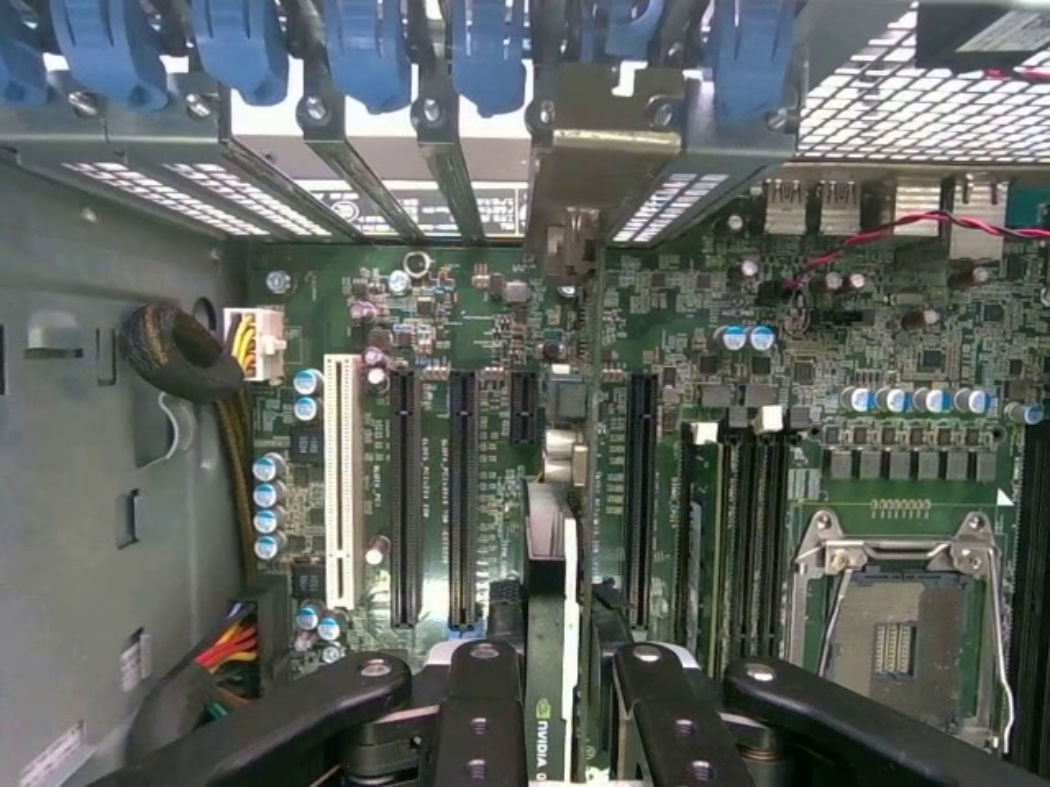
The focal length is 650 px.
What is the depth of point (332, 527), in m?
0.22
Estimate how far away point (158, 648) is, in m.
0.18
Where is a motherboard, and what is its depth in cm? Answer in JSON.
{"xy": [785, 451], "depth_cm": 22.3}
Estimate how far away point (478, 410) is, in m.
0.23
